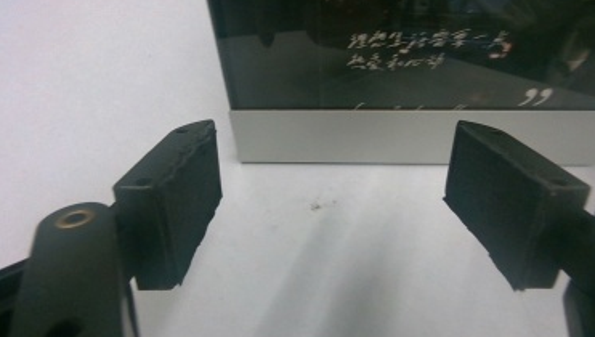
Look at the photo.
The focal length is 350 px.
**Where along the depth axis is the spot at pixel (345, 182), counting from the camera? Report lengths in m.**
Close to 0.156 m.

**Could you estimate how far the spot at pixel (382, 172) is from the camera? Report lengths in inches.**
Approximately 6.2 in.

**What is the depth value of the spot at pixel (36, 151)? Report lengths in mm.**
Maybe 181 mm.

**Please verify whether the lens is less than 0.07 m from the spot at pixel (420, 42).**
no

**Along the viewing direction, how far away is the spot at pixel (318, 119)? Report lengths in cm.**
Its depth is about 14.4 cm.

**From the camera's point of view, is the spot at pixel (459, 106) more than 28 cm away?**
no

